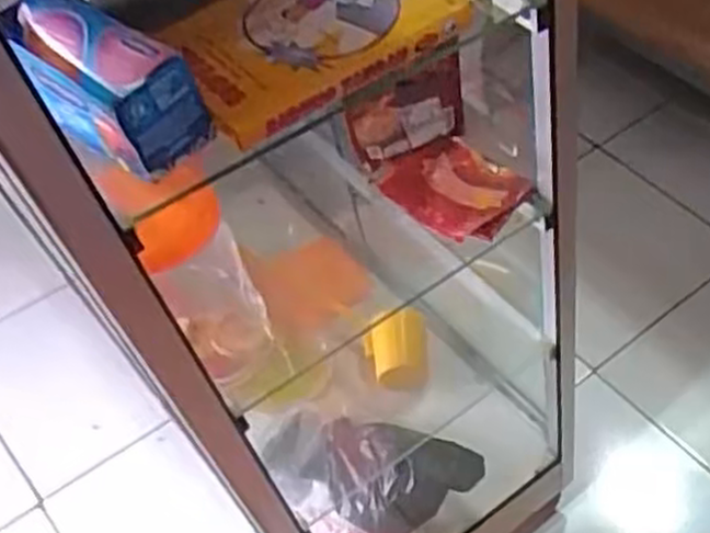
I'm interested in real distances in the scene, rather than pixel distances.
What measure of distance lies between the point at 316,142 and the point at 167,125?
72.0 cm

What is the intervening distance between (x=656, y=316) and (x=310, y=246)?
0.630 metres

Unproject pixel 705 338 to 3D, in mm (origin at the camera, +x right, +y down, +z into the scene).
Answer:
(647, 126, 1505)

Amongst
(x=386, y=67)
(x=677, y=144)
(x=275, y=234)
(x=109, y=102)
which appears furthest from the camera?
(x=677, y=144)

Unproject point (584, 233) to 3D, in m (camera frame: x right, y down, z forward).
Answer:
(0.455, -0.071, 1.676)

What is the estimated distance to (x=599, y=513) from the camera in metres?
1.229

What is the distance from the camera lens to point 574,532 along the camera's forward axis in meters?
1.212

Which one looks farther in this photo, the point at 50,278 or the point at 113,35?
the point at 50,278

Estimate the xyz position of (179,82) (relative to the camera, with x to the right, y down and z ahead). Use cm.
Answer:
(-9.7, -10.4, 55.3)

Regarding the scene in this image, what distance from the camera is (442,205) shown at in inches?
31.64

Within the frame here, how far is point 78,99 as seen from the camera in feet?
1.866

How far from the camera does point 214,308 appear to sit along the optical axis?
0.752 m

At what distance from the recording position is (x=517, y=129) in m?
0.910

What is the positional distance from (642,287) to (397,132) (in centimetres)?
87.6

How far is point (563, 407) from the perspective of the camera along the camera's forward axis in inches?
45.50

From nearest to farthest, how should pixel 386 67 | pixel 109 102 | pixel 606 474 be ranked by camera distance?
pixel 109 102 < pixel 386 67 < pixel 606 474

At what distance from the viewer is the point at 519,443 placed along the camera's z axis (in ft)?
3.807

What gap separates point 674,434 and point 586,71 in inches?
31.24

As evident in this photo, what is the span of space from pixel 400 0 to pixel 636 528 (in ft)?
2.879

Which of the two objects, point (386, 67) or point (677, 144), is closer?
point (386, 67)

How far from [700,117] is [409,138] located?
103.3 cm

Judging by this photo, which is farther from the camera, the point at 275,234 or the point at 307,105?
the point at 275,234

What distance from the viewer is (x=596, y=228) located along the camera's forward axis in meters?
1.646
